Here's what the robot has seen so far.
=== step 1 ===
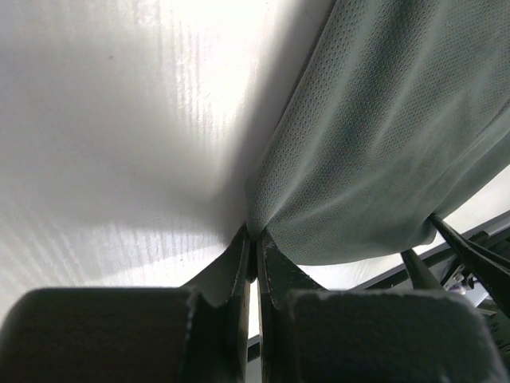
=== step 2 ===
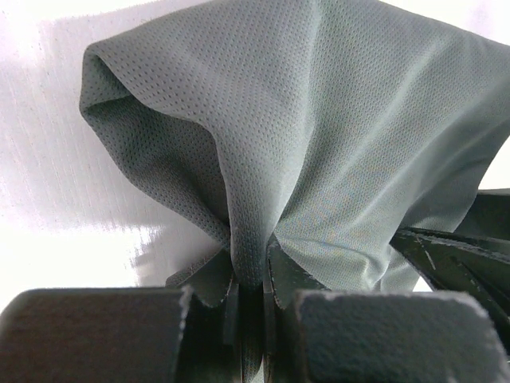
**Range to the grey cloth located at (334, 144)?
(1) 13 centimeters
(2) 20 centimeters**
1

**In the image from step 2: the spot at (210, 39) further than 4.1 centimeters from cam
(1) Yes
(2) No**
1

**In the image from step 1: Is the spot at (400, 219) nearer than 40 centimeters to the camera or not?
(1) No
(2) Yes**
2

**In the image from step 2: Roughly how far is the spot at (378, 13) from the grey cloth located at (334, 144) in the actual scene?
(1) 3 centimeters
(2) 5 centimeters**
2

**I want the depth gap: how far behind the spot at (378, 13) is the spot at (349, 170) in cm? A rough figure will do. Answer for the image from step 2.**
2 centimeters

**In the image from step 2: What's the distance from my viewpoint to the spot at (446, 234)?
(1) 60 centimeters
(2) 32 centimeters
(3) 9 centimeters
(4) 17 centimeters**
4

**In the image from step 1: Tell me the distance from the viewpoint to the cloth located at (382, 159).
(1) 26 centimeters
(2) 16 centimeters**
2

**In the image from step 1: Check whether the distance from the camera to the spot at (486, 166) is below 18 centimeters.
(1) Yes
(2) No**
2

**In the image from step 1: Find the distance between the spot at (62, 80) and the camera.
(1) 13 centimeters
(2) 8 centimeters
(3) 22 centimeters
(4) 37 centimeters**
2

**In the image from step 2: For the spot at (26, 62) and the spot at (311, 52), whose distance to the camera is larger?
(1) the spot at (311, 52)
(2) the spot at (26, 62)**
1

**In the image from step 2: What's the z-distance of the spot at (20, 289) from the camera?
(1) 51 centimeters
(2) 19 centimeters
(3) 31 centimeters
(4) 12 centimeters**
4

